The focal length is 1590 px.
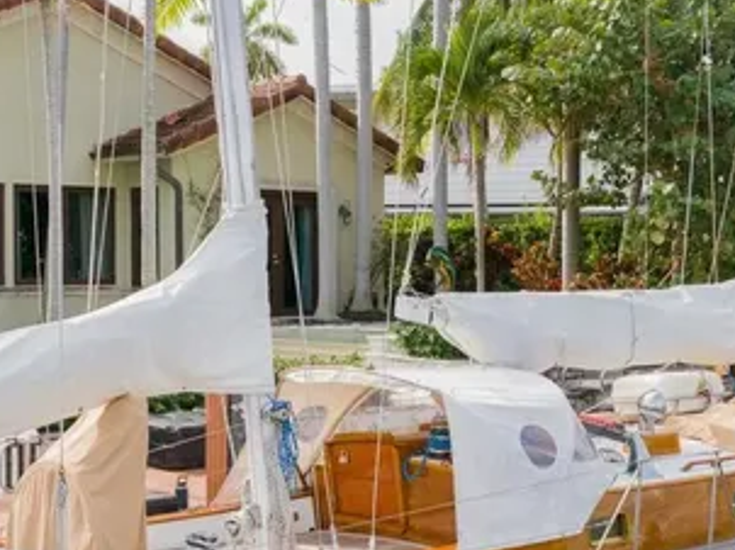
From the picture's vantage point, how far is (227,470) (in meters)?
12.3

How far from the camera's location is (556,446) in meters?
9.98

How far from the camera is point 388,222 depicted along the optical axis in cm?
3318

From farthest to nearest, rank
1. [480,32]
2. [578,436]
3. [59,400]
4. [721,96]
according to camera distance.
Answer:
[480,32], [721,96], [578,436], [59,400]

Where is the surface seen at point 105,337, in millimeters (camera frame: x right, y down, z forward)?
(-1436, 342, 8705)

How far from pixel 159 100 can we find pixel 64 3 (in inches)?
284

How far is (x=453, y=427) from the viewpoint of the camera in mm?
9762

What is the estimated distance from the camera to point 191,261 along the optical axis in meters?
9.28

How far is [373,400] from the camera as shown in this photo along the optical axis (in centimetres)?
1108

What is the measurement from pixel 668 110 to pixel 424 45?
23.2ft

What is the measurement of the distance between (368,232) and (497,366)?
1859 centimetres

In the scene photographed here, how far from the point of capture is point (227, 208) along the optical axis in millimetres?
9521

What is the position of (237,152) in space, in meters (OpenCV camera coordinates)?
(-0.77, -0.72, 9.45)

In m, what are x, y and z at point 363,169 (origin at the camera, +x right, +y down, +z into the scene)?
(-0.07, -1.93, 29.33)

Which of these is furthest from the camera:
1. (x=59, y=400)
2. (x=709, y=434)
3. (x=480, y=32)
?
(x=480, y=32)

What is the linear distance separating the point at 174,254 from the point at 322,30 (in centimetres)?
485

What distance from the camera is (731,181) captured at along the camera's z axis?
19815 millimetres

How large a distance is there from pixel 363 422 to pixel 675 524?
2285mm

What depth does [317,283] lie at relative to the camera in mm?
29702

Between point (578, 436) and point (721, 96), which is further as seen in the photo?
point (721, 96)

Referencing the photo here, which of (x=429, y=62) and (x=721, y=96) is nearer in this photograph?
(x=721, y=96)

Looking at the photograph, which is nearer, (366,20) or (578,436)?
(578,436)

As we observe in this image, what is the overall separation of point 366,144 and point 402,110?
3537 millimetres
